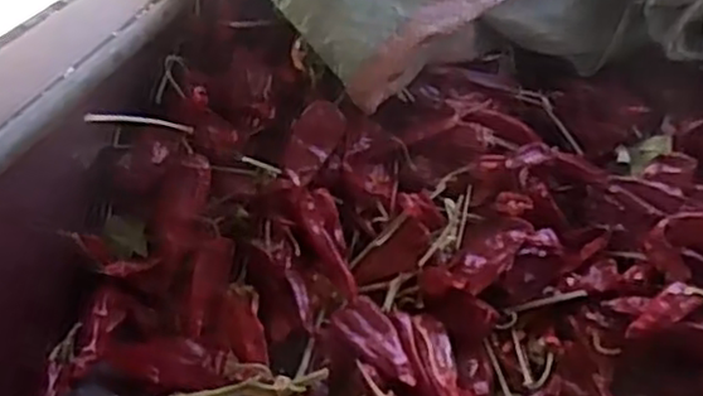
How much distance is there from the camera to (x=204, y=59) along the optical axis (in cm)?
71.3

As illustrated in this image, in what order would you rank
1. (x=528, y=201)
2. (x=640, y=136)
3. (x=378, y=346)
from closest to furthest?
(x=378, y=346), (x=528, y=201), (x=640, y=136)

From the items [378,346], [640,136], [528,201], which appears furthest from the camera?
[640,136]

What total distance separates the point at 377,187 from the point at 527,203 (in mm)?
126

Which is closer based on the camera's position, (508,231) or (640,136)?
(508,231)

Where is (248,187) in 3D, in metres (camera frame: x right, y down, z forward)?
(-0.086, -0.009, 0.664)

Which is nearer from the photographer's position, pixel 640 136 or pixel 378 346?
pixel 378 346

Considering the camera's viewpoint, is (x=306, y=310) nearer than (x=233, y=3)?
Yes

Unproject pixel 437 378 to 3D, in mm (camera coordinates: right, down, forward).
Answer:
(61, 131, 600)

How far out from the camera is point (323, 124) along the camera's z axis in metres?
0.67

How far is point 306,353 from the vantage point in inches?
25.17

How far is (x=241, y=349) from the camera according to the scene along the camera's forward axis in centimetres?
61.9

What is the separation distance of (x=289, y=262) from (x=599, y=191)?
27.9 cm

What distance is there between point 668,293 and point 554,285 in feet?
0.28

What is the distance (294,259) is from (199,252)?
0.08 m

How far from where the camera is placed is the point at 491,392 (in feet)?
2.10

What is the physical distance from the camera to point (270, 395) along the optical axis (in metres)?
0.56

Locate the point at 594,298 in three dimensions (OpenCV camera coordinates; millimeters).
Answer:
(192, 79, 670)

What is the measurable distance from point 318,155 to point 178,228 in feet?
0.42

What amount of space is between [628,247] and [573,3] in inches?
10.31

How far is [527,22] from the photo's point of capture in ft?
2.62

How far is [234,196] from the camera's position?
2.176ft

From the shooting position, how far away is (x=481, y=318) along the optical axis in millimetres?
640
